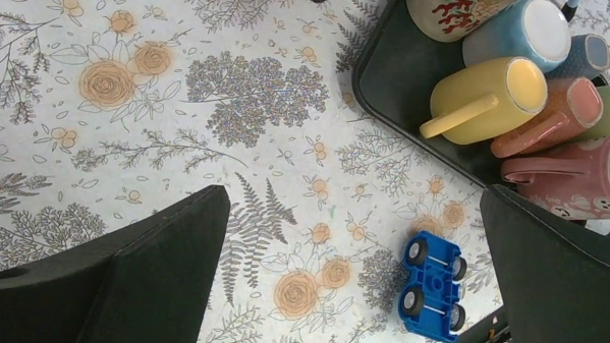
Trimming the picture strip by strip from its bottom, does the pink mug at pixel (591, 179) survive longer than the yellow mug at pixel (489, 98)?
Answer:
no
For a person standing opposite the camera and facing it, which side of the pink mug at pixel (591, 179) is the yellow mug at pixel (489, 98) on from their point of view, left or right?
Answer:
right
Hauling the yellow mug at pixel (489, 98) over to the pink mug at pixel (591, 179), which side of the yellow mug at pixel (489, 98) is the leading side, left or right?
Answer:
right
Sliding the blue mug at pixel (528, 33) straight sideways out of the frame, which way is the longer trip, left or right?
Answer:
left
